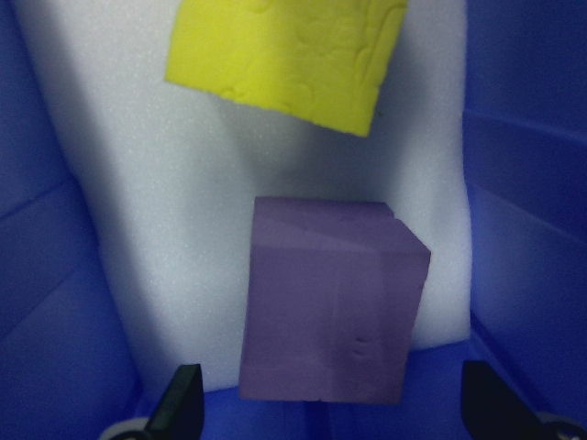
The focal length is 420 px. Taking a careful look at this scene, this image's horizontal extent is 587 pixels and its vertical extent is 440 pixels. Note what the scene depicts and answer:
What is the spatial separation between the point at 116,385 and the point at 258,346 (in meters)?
0.090

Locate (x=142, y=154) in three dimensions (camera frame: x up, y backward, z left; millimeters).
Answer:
(28, -181, 66)

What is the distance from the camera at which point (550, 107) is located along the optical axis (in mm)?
130

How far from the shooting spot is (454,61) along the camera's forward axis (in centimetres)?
17.7

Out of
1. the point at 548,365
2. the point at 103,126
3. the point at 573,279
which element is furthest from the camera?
the point at 103,126

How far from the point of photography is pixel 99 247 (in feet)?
0.631

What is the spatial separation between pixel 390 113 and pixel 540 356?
4.43 inches

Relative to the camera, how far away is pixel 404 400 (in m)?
0.200

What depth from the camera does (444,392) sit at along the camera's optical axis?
20.1 cm

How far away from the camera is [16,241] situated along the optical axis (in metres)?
0.141

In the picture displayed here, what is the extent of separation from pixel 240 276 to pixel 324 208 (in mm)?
54

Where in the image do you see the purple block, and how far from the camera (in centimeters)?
[330,302], 14.0 centimeters

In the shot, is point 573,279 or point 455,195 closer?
point 573,279

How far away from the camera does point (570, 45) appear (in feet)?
0.388

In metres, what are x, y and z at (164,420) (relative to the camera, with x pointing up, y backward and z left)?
(-0.052, -0.109, 0.034)

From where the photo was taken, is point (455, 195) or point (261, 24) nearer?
point (261, 24)

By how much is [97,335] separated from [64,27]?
0.126 metres

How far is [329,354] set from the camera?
0.481 ft
